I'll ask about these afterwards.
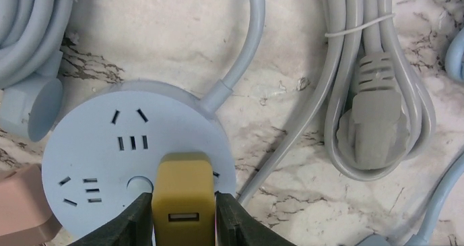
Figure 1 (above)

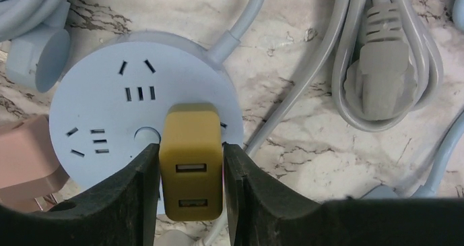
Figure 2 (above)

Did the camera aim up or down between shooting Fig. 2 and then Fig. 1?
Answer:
Up
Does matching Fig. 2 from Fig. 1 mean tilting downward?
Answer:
Yes
